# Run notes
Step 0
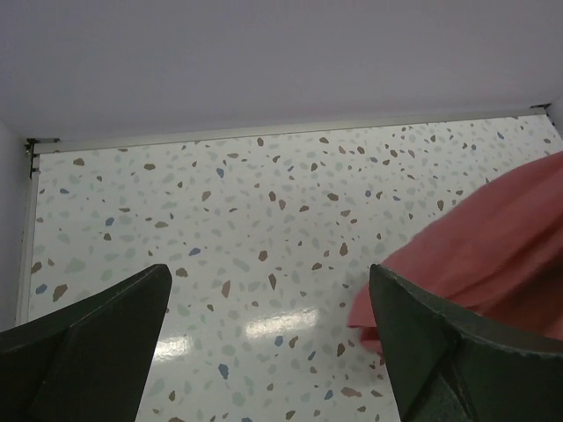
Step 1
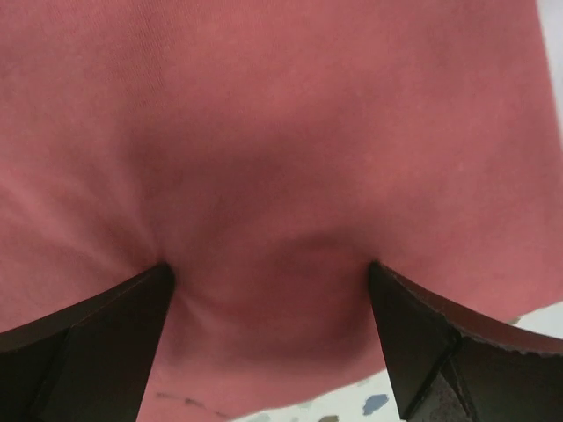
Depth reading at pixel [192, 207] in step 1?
About 0.129 metres.

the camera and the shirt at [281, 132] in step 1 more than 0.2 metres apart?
No

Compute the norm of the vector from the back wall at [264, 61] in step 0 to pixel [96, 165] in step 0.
About 0.335 metres, straight-line.

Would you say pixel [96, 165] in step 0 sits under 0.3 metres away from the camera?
No

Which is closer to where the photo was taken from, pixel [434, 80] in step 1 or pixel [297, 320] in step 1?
Pixel [434, 80] in step 1 is nearer the lens.

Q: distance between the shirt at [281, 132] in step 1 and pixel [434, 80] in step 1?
I get 0.059 metres.

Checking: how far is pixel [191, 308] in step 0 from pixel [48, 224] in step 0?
That's roughly 0.262 metres.

